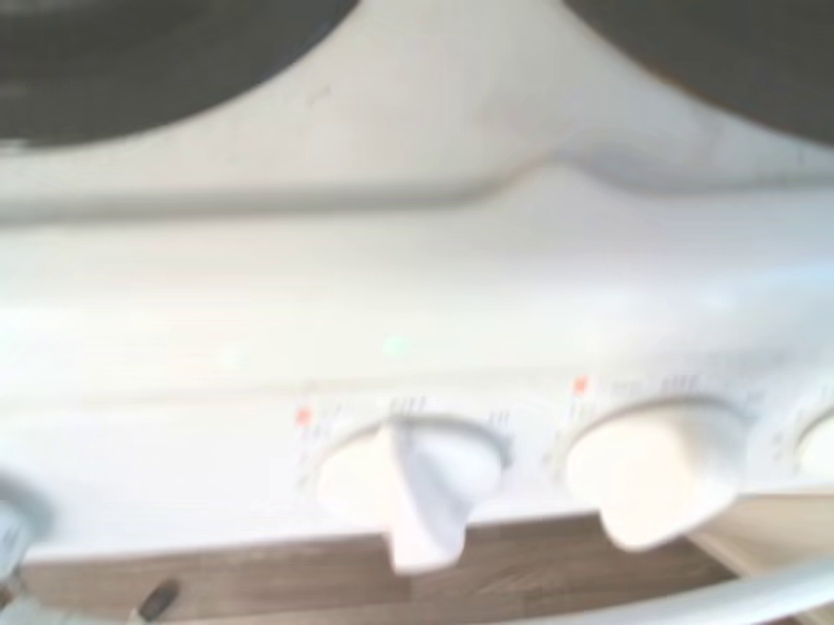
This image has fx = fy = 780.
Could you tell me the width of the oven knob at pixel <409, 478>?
around 0.039 metres
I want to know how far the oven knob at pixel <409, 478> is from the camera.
around 0.200 metres
